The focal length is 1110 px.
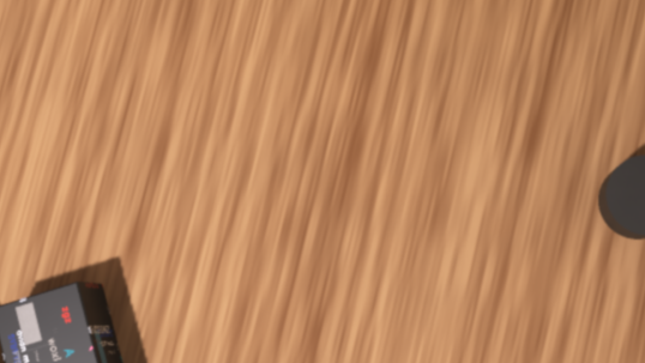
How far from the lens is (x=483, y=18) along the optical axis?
0.556 meters

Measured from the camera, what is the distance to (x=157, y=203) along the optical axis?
1.846 feet

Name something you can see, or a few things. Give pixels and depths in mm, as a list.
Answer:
- cap (643, 197): 508 mm

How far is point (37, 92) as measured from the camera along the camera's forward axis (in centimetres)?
57.7

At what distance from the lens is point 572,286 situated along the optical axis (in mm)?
535

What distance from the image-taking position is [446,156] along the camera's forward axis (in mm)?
549

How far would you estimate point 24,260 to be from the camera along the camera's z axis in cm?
56.7
